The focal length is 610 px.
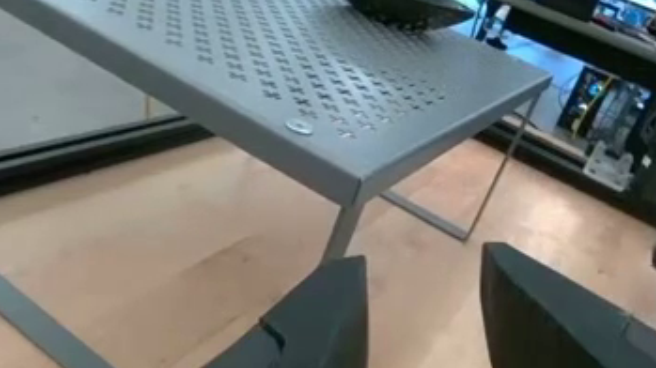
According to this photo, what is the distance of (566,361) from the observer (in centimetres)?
7.0

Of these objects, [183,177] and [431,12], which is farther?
[183,177]

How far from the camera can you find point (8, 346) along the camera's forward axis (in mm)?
275

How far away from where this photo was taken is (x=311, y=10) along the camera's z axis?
0.353m

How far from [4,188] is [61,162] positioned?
0.132ft

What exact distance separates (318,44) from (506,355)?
22.9cm

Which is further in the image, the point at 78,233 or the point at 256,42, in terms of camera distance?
the point at 78,233

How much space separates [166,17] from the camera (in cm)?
25.5

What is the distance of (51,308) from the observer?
0.300 metres

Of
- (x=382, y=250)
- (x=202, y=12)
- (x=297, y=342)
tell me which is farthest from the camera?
(x=382, y=250)

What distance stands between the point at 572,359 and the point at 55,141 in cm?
40.9

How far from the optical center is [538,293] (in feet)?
0.264

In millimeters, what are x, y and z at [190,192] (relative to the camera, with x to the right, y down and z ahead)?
(-95, 5, 434)

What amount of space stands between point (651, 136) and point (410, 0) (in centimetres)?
44.6

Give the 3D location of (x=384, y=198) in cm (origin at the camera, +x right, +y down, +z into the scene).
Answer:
(5.0, 1.2, 52.6)

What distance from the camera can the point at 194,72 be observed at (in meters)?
0.211

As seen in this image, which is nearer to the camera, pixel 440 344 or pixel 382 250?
pixel 440 344

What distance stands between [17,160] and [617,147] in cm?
71.8

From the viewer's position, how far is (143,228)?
1.249 ft

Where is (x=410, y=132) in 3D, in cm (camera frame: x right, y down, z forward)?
(3.1, -1.9, 22.5)

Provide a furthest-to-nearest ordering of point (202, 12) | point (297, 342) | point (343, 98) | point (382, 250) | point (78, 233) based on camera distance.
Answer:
point (382, 250), point (78, 233), point (202, 12), point (343, 98), point (297, 342)

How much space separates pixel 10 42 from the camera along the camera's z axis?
2643 mm

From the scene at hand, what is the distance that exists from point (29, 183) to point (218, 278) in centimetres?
13.7
